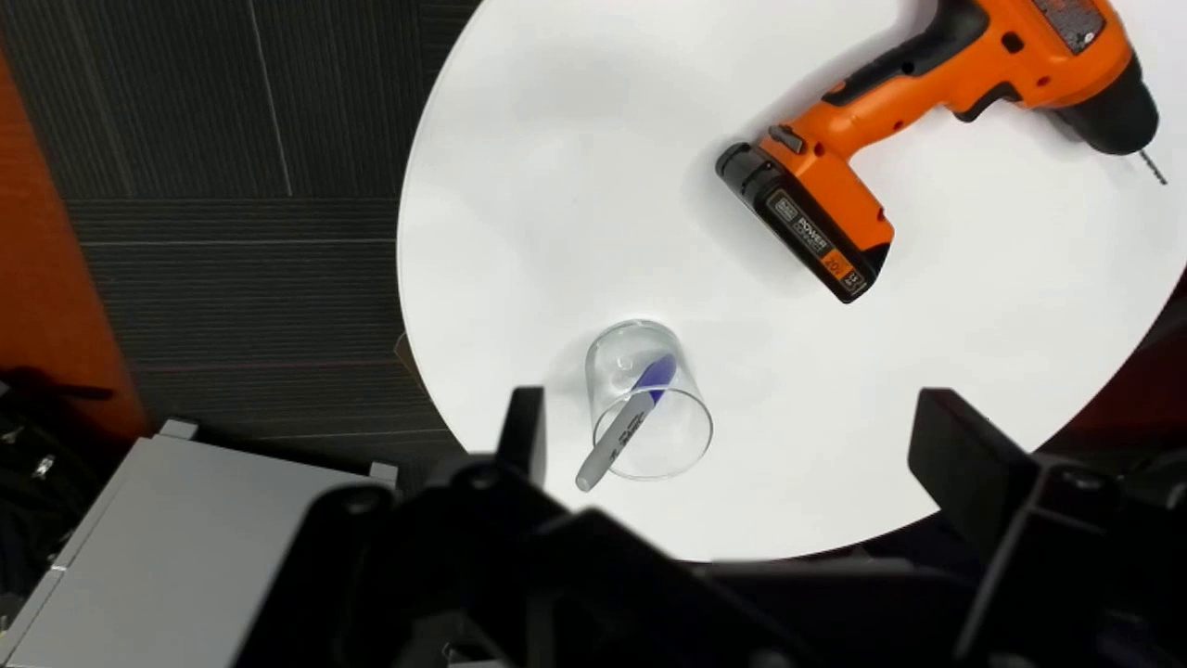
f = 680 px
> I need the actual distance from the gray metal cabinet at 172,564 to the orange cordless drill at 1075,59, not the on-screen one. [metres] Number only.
1.308
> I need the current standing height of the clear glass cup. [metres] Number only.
0.085
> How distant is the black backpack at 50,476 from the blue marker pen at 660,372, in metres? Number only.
1.165
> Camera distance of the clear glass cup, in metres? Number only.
0.473
